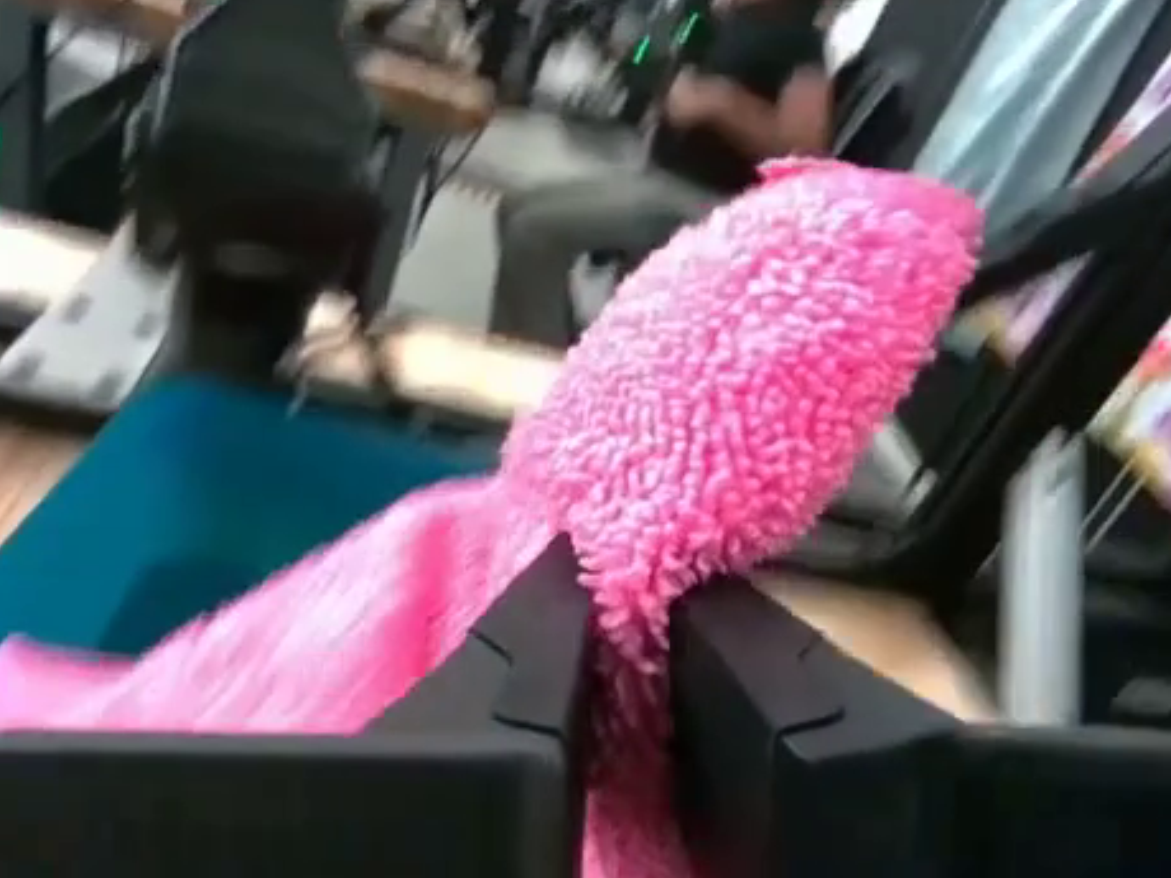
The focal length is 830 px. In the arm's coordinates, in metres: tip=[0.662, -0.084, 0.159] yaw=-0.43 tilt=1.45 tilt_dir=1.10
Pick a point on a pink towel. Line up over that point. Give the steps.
Pink towel: pixel (630, 604)
Spot straight below the gripper: (629, 573)
Error right in the image: about -0.006 m
Error up in the image: about -0.023 m
Image right, in the arm's axes = (cos(yaw), sin(yaw)) = (cos(-0.43), sin(-0.43)) = (0.909, -0.417)
Image up, in the arm's axes = (-sin(yaw), cos(yaw)) = (0.417, 0.909)
Move = error right * image right + error up * image up = -0.006 * (0.909, -0.417) + (-0.023) * (0.417, 0.909) = (-0.015, -0.018) m
New position = tip + move = (0.662, -0.084) + (-0.015, -0.018) = (0.647, -0.102) m
Distance to move = sqrt((-0.015)^2 + (-0.018)^2) = 0.023 m
Lined up before the move (within 0.02 m)? 0.023 >= 0.02, so no
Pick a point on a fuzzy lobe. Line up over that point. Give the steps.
Fuzzy lobe: pixel (777, 375)
Spot straight below the gripper: (629, 573)
Error right in the image: about 0.005 m
Error up in the image: about -0.006 m (measured parallel to the ground, though from here the point appears above the landing spot)
Image right, in the arm's axes = (cos(yaw), sin(yaw)) = (cos(-0.43), sin(-0.43)) = (0.909, -0.417)
Image up, in the arm's axes = (-sin(yaw), cos(yaw)) = (0.417, 0.909)
Move = error right * image right + error up * image up = 0.005 * (0.909, -0.417) + (-0.006) * (0.417, 0.909) = (0.002, -0.008) m
New position = tip + move = (0.662, -0.084) + (0.002, -0.008) = (0.664, -0.092) m
Distance to move = sqrt(0.002^2 + (-0.008)^2) = 0.008 m
Lined up before the move (within 0.02 m)? 0.008 < 0.02, so yes
